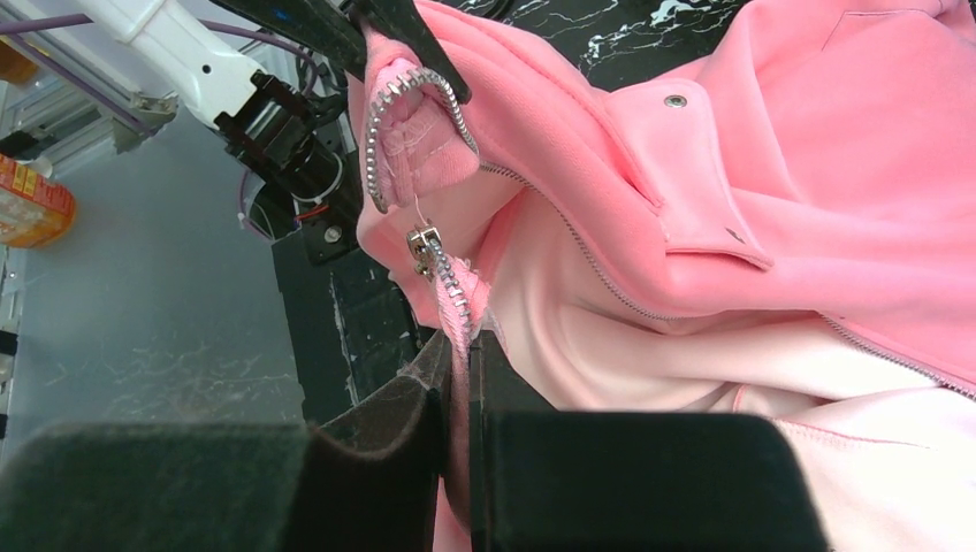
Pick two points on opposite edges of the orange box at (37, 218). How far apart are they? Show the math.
Real span ≈ 10.0 cm
Edge pixels: (37, 173), (37, 246)
Span in pixels = 246 - 173 = 73 px
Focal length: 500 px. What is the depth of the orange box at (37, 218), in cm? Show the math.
Depth = focal length × real span / span in pixels = 500 × 10.0 / 73 = 68.5 cm
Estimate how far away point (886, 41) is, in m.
0.320
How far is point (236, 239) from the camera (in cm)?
57.5
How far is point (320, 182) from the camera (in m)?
0.521
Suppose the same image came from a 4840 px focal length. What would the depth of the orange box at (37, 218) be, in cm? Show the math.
Depth = focal length × real span / span in pixels = 4840 × 10.0 / 73 = 663.0 cm
